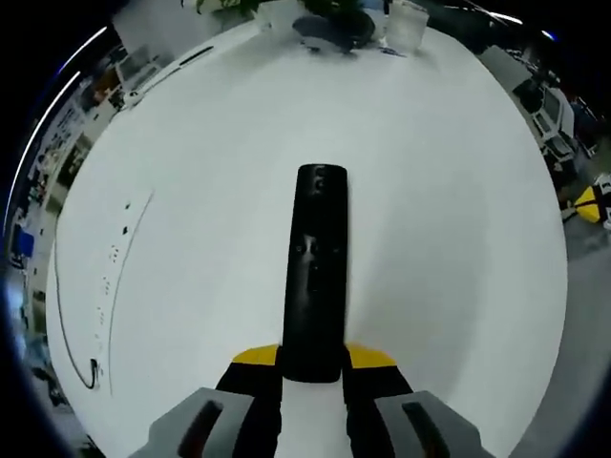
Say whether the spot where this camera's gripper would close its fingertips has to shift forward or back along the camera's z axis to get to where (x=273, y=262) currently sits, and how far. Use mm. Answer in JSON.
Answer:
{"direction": "forward", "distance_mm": 21}

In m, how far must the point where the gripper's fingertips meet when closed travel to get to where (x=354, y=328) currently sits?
0.03

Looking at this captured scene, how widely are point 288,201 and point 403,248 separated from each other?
97 millimetres

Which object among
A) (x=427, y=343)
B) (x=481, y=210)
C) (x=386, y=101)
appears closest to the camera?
(x=427, y=343)

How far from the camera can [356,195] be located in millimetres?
157

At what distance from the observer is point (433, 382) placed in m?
0.11

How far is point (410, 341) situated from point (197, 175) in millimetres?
242

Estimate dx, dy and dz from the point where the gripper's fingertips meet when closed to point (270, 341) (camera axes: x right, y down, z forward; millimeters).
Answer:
(-29, 19, 6)

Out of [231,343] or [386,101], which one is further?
[386,101]

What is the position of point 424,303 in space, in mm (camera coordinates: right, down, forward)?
(82, 45, 132)

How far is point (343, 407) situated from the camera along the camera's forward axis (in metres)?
0.11

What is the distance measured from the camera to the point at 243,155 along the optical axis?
0.573 ft

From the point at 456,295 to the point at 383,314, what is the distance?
0.07m

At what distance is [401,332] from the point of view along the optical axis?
12.7 cm

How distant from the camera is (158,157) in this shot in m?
0.19

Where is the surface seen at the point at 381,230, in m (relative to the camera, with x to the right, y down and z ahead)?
(0.050, -0.010, 0.148)

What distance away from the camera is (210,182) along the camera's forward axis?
169 millimetres

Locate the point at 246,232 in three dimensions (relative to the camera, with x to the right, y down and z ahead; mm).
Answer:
(-54, -9, 153)

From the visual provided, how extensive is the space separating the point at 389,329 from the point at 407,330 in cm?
1.5

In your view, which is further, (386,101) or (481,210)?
(386,101)

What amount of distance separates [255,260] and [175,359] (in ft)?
0.40

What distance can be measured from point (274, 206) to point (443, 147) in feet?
0.62

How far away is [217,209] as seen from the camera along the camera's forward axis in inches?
6.30

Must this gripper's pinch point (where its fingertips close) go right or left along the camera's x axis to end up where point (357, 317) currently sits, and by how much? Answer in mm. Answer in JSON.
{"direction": "right", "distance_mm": 32}

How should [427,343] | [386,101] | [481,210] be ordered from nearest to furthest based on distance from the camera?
1. [427,343]
2. [481,210]
3. [386,101]

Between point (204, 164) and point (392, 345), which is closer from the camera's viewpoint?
point (392, 345)

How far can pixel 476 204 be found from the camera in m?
0.15
